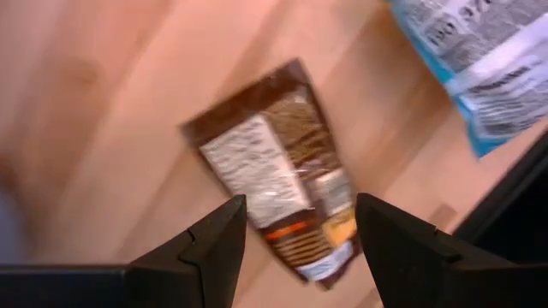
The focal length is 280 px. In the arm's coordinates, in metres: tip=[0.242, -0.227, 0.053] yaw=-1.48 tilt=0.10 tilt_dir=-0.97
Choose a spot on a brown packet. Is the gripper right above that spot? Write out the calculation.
Brown packet: at (259, 137)
Spot straight below the gripper: (286, 163)
Offset right in the image: about -0.015 m
Offset up in the image: about 0.013 m
Image right, in the arm's axes = (cos(yaw), sin(yaw)) = (cos(-1.48), sin(-1.48)) = (0.091, -0.996)
Image up, in the arm's axes = (-sin(yaw), cos(yaw)) = (0.996, 0.091)
Move = offset right * image right + offset up * image up = -0.015 * (0.091, -0.996) + 0.013 * (0.996, 0.091) = (0.012, 0.016) m
New position = tip + move = (0.242, -0.227) + (0.012, 0.016) = (0.254, -0.211) m
Length of the move = sqrt(0.012^2 + 0.016^2) = 0.02000 m
Lined up (within 0.02 m)? 0.02000 >= 0.02, so no
